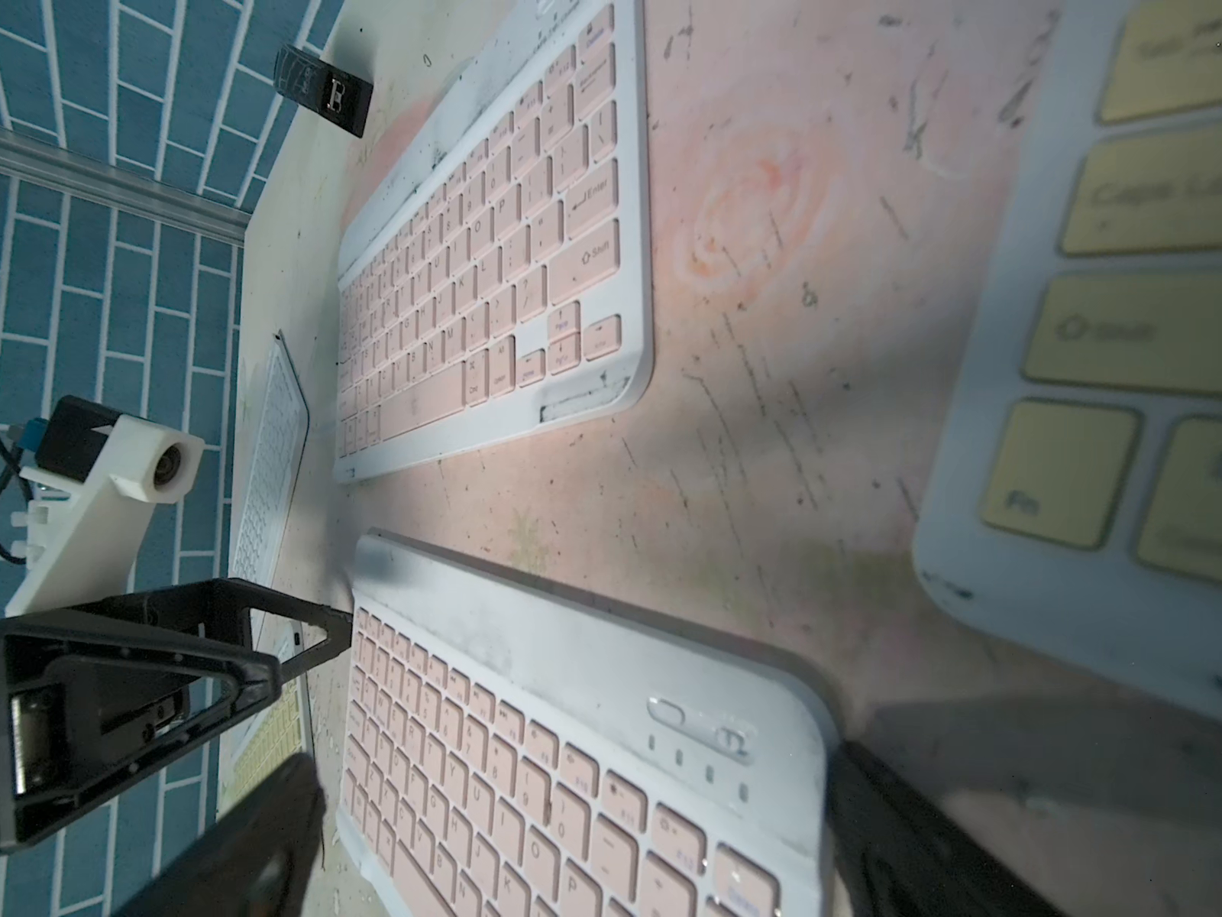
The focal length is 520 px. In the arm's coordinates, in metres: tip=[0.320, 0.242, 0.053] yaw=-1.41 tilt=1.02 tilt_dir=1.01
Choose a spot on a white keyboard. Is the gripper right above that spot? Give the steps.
White keyboard: pixel (495, 294)
Where the gripper would land: (693, 724)
Offset right in the picture ≈ -0.082 m
Offset up in the picture ≈ 0.126 m
Picture right, in the arm's axes = (cos(yaw), sin(yaw)) = (cos(-1.41), sin(-1.41)) = (0.160, -0.987)
Picture up, in the arm's axes = (-sin(yaw), cos(yaw)) = (0.987, 0.160)
Move = offset right × picture right + offset up × picture up = -0.082 × (0.160, -0.987) + 0.126 × (0.987, 0.160) = (0.111, 0.101) m
Goal = tip + move = (0.320, 0.242) + (0.111, 0.101) = (0.431, 0.343) m
Length of the move = √(0.111² + 0.101²) = 0.150 m
Lined up (within 0.02 m)? 0.150 ≥ 0.02, so no
